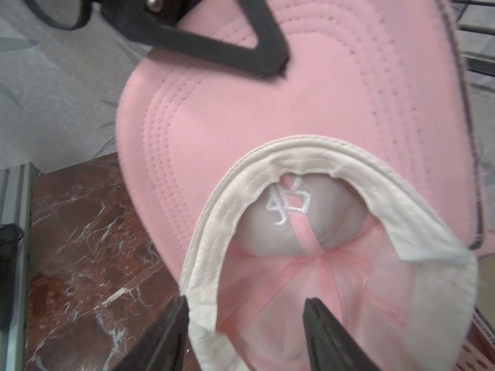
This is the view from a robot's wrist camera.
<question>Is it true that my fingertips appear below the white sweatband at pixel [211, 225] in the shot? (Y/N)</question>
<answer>Y.</answer>
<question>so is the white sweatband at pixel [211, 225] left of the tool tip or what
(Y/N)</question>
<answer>Y.</answer>
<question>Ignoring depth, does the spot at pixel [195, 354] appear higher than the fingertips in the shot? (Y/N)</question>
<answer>N.</answer>
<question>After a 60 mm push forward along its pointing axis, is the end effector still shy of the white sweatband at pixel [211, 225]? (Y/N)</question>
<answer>N.</answer>
